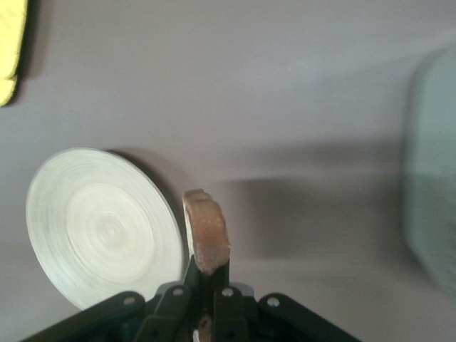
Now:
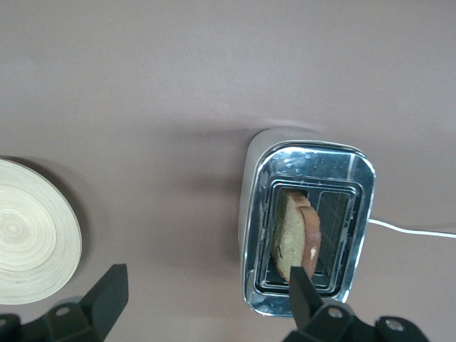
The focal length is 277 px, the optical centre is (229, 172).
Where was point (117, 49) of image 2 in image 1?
out of view
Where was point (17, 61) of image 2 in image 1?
[106, 39]
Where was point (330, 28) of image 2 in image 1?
out of view
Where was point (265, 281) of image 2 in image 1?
out of view
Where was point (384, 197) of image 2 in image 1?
out of view
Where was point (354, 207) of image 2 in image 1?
out of view
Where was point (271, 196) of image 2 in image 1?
out of view
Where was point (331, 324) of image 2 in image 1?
on the gripper
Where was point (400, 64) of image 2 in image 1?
out of view
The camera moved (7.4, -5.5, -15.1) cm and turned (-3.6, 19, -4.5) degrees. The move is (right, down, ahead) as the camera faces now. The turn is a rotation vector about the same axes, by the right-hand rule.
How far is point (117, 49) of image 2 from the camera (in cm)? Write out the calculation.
Match in image 1: out of view, so can't triangulate
Depth ≈ 47.2 cm
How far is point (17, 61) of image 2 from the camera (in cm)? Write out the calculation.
Match in image 1: (106, 39)
Lens distortion: small
Without the rotation = (106, 39) rotated by (3.6, -19, 4.5) degrees = (-21, -36)
Disparity in y = -36 − 61 = -97 px
Pixels from centre = -36 − 172 = -208 px
Depth = (focal length × move down − pixels from centre × move ahead) ÷ disparity = (277 × (-5.5) − (-208) × (-15.1)) ÷ (-97) = (-1523.5 − 3140.8) ÷ (-97) = -4664.3 ÷ (-97) = 48.1 cm
